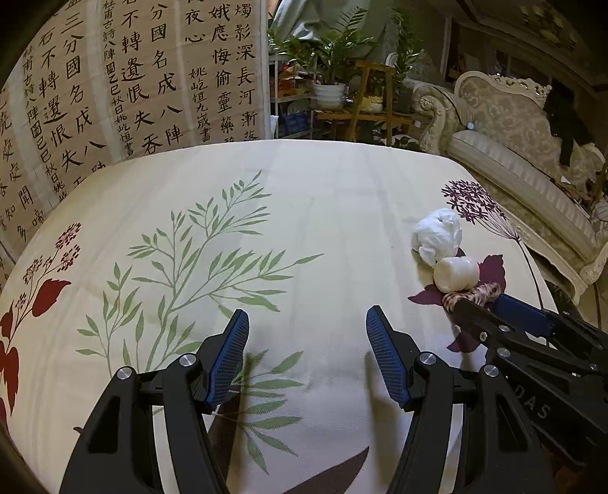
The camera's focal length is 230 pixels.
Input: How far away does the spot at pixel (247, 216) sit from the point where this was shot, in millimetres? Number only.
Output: 208
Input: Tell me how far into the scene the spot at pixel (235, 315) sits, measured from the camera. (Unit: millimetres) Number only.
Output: 112
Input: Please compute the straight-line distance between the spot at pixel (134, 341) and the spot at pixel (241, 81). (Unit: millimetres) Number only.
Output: 935
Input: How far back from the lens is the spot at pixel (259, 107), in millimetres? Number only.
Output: 812
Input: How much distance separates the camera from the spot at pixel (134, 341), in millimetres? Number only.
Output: 120
